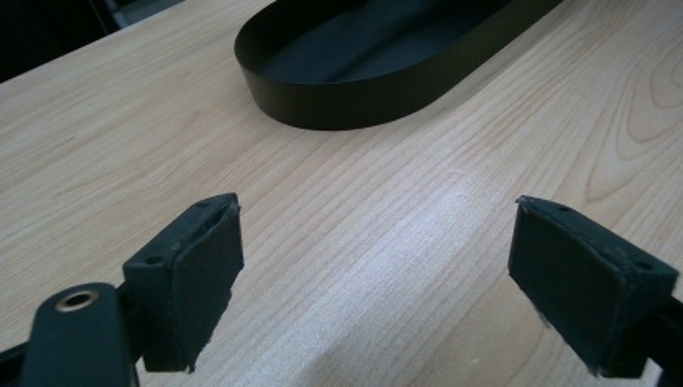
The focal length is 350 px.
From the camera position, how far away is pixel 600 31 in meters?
0.221

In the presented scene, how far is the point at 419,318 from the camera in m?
0.126

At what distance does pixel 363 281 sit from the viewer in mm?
139

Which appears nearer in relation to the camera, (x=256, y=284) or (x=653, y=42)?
(x=256, y=284)

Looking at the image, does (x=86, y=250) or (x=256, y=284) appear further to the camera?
(x=86, y=250)

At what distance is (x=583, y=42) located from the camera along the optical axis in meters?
0.217

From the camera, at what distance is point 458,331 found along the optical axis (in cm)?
12.1

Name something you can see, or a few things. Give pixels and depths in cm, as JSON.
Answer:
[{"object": "black tray", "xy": [355, 89], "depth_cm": 18.1}]

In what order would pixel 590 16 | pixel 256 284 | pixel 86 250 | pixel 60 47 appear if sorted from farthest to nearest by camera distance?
pixel 60 47, pixel 590 16, pixel 86 250, pixel 256 284

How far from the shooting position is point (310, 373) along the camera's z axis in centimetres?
12.0

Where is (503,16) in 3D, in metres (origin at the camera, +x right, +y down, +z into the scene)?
(0.098, -0.107, 0.210)

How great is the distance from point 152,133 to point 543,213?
0.771ft

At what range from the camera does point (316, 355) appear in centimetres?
12.3

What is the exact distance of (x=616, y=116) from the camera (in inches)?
6.78

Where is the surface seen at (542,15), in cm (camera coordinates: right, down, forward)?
(14.0, -12.5, 24.2)

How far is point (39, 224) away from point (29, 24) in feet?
4.151

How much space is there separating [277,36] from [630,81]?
230 mm

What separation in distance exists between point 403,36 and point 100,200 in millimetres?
223
